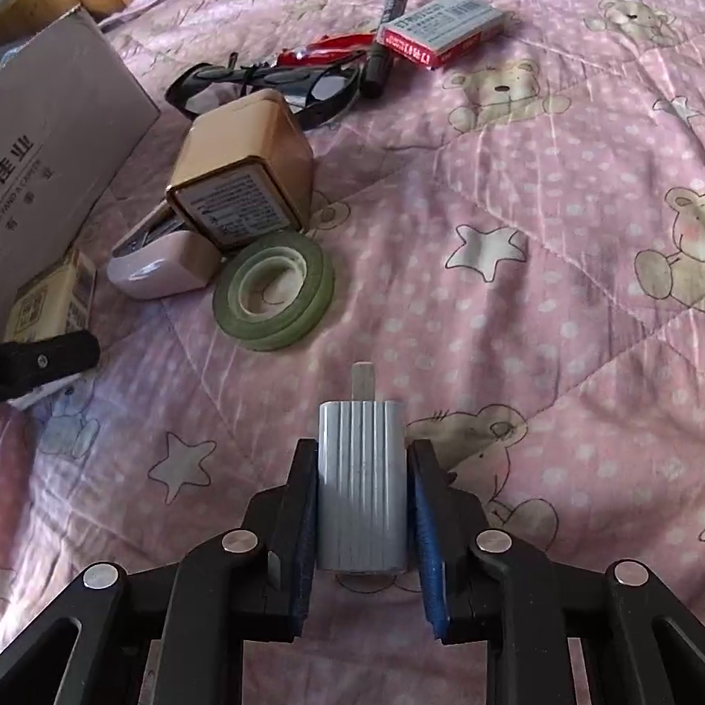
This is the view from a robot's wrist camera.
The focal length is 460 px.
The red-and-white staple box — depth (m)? 0.206 meters
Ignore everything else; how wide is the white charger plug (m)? 0.020 meters
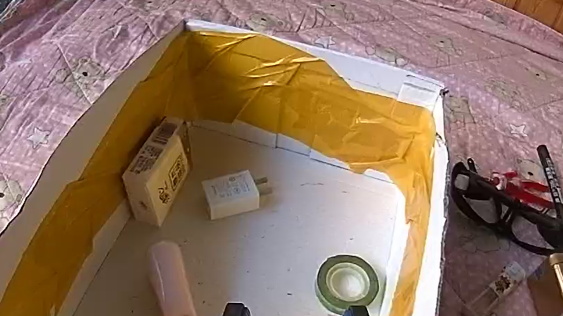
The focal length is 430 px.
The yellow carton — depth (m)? 0.310 meters
